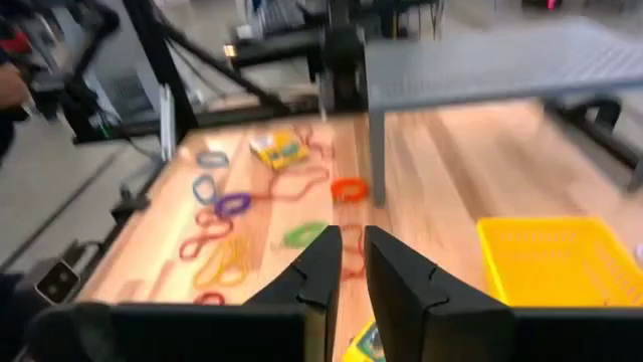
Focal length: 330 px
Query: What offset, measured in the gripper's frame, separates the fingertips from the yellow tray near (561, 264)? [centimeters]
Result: right: 22.6cm / down: 13.3cm / forward: 17.6cm
